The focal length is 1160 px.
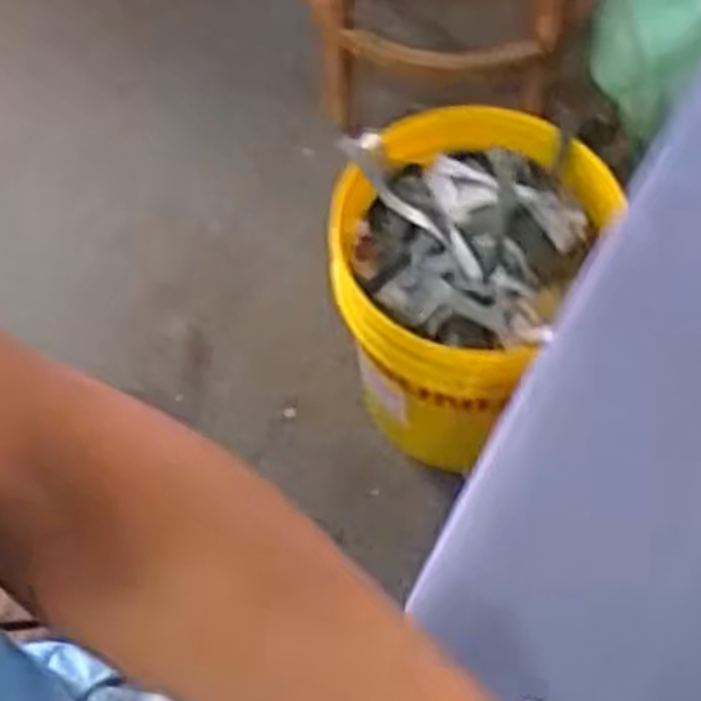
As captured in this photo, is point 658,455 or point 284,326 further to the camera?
point 284,326

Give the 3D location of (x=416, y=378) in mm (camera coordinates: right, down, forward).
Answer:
(71, 29, 1234)

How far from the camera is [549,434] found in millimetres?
838

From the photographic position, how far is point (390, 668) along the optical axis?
395 millimetres

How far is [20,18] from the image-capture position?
1.994m

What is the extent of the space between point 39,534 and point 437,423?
3.870ft

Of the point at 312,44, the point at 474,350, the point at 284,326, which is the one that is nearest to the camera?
the point at 474,350

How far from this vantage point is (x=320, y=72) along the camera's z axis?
1813mm

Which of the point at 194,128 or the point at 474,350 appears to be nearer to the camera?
the point at 474,350

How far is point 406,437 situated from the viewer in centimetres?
156.4

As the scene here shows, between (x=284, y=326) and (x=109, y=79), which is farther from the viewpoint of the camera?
(x=109, y=79)

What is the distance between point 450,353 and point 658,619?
0.448 m

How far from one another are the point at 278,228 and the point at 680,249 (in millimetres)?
955

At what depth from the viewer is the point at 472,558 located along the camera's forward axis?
843mm

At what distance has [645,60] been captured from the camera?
46.98 inches

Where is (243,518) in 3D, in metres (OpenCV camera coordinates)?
(-0.034, 0.054, 0.386)

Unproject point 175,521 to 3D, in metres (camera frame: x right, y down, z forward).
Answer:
(-0.056, 0.055, 0.387)

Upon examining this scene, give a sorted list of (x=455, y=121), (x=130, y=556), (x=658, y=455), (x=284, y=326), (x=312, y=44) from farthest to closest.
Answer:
(x=312, y=44), (x=284, y=326), (x=455, y=121), (x=658, y=455), (x=130, y=556)

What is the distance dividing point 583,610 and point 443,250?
533 millimetres

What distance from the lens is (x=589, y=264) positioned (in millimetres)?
823

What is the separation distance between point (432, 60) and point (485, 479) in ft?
2.904

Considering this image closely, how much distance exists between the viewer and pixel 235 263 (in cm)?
169.9

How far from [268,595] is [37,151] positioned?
157.4 centimetres
